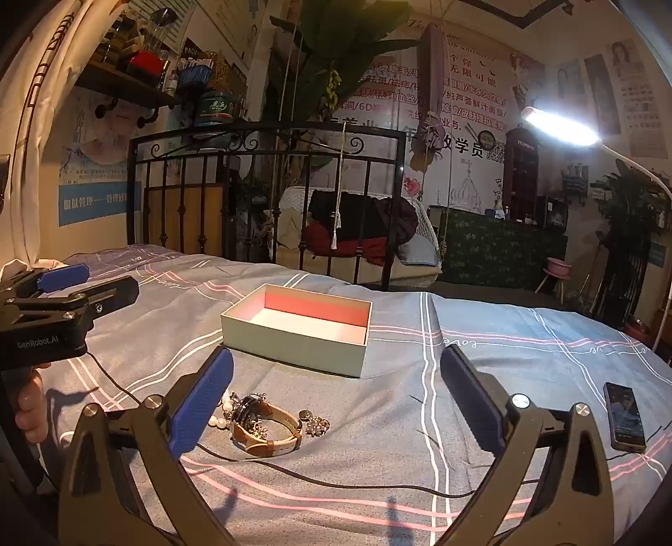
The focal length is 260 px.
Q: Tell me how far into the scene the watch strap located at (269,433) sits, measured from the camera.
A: 19.8 centimeters
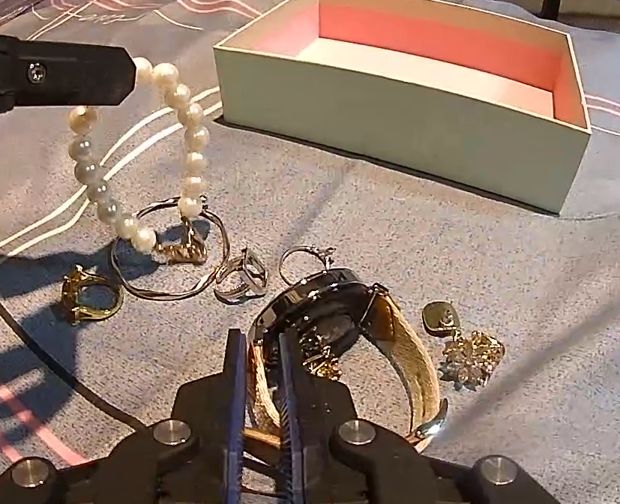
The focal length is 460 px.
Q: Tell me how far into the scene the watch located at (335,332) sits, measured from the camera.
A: 14.4 centimeters
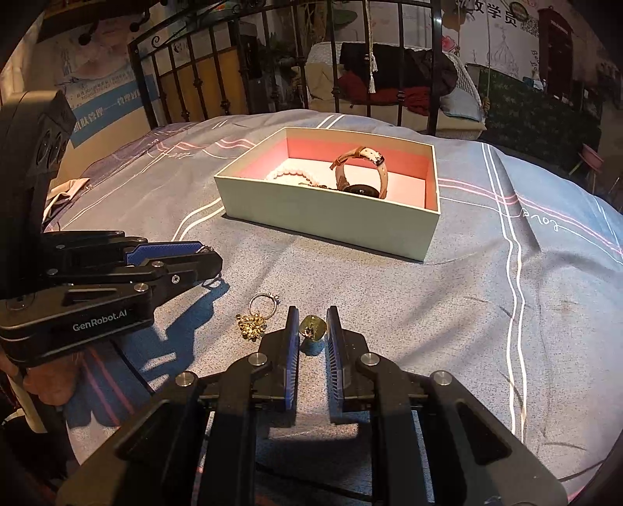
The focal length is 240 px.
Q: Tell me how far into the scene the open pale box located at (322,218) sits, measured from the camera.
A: 19.0 centimeters
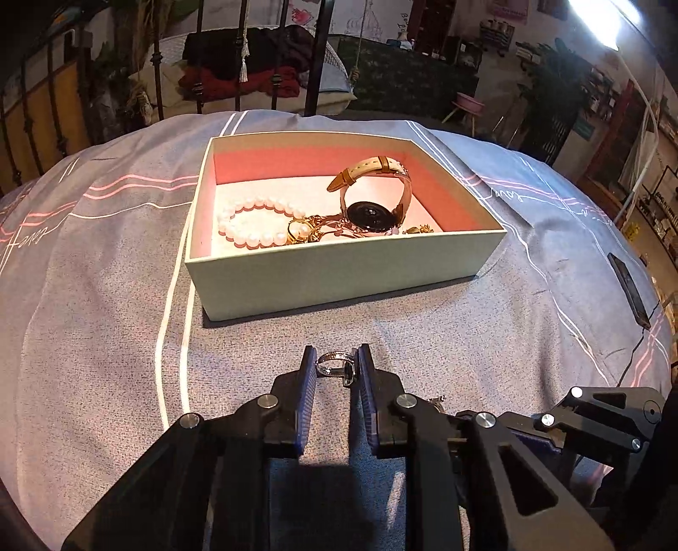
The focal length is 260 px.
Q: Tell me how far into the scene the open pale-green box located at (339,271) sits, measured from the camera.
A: 13.0 centimeters
